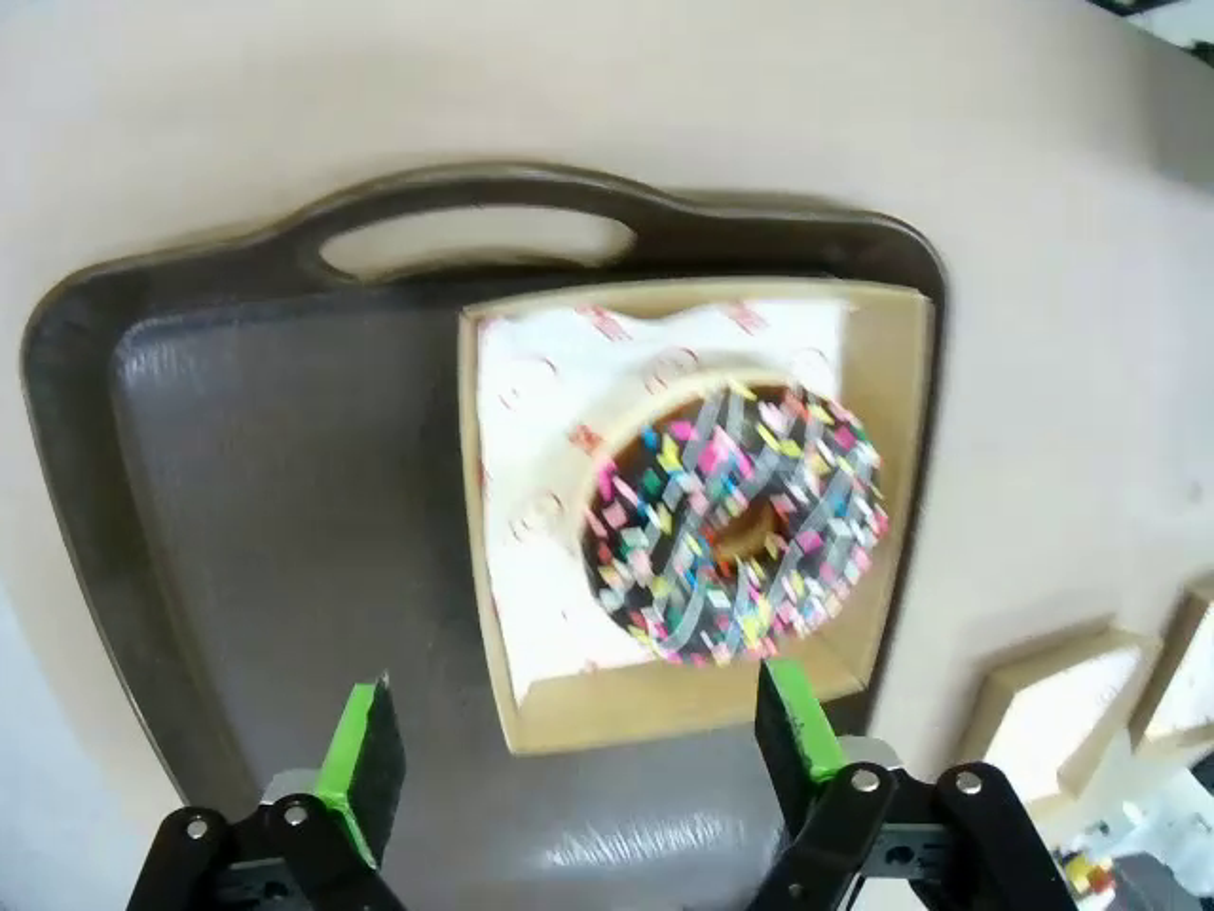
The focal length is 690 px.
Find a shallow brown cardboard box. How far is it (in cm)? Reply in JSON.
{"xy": [647, 701], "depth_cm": 22.9}
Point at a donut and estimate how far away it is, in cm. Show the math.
Position in the image: (735, 522)
Endpoints: (618, 623), (852, 415)
Apparent size = √((852 − 618)² + (623 − 415)²) = 313 px
True size ≈ 9.1 cm
Distance from the camera = focal length × true size ÷ apparent size = 690 × 9.1 ÷ 313 = 20.1 cm
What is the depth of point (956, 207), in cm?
20.8
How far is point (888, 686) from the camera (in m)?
0.290
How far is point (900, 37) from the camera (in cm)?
18.2
